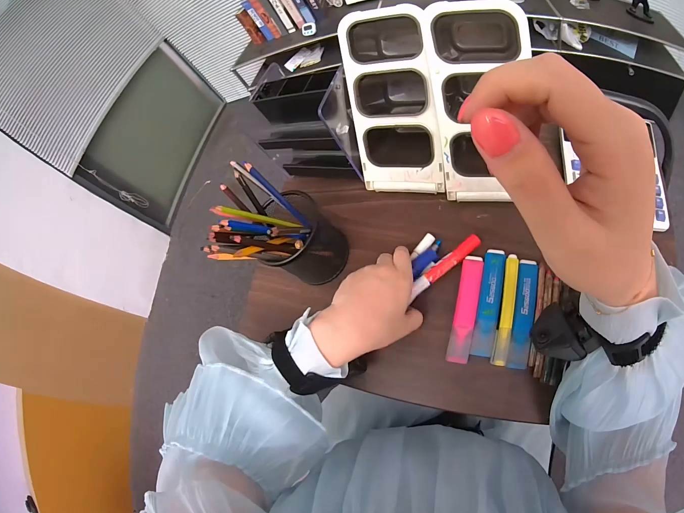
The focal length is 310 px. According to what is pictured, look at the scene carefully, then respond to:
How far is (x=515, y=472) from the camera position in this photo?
0.205 m

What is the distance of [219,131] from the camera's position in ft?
5.948

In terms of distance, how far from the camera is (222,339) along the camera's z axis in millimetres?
327

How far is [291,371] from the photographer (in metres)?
0.267

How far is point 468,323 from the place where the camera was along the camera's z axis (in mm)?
305

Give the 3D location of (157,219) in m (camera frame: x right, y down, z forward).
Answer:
(-1.129, -0.227, 1.639)

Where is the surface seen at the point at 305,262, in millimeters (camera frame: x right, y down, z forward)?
(-46, 8, 390)

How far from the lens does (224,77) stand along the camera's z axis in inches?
69.08

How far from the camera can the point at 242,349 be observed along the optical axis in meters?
0.300

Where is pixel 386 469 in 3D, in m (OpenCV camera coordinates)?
(0.040, 0.205, 0.243)

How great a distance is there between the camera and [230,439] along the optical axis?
231 mm

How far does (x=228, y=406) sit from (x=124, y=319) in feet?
5.347

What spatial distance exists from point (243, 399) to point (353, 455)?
0.422 ft

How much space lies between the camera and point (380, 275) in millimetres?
292
